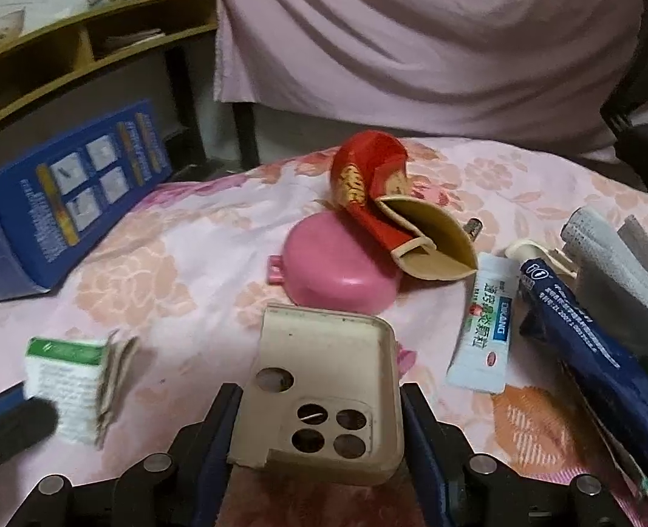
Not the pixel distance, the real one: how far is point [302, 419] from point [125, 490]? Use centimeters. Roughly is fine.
5 centimeters
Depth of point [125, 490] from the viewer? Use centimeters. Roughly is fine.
6 centimeters
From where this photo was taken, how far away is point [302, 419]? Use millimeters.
96 millimeters
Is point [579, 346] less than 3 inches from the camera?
no
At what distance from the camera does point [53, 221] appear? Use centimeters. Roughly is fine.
17 centimeters
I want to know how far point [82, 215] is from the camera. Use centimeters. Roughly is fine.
20 centimeters
